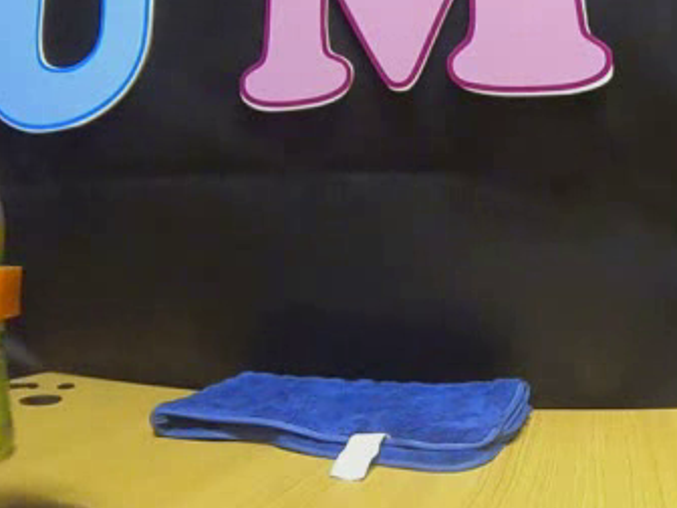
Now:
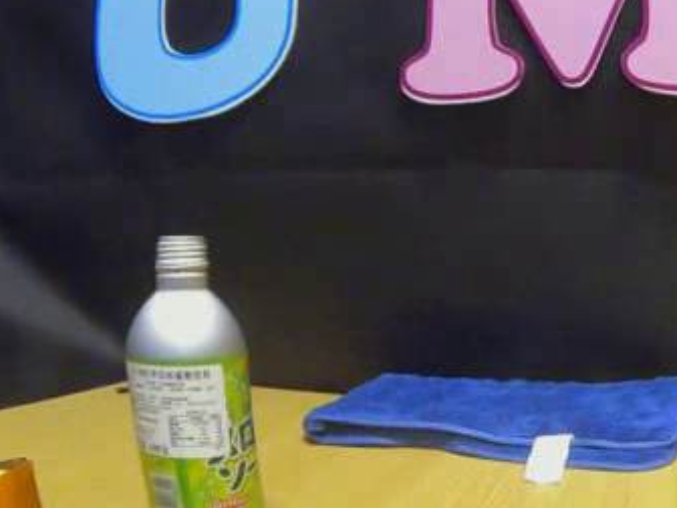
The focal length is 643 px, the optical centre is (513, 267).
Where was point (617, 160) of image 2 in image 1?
[450, 162]
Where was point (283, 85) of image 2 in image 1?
[138, 96]
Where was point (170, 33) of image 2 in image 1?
[46, 47]
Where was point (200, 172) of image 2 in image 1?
[70, 179]
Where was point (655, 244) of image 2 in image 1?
[487, 246]
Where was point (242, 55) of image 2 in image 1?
[104, 68]
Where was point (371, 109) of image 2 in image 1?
[219, 117]
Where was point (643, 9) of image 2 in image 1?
[470, 11]
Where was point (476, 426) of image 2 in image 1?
[302, 423]
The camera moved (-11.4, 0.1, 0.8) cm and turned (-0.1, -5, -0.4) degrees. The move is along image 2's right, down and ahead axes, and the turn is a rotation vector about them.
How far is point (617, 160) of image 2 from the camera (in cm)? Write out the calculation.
Same point in image 1: (450, 162)
Lens distortion: too large to triangulate
Depth ≈ 62.8 cm
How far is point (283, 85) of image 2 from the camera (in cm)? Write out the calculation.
Same point in image 1: (138, 96)
Lens distortion: too large to triangulate
Depth ≈ 65.0 cm
